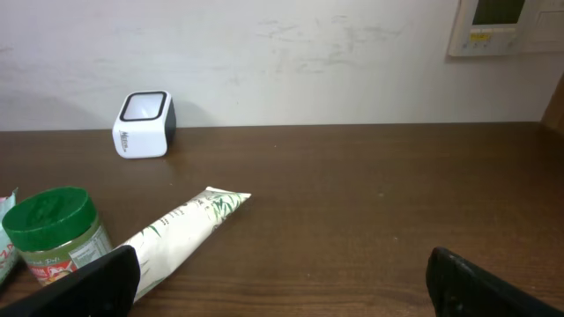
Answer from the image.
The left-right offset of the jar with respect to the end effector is 0.196 meters to the left.
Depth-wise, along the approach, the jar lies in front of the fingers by 0.123 meters.
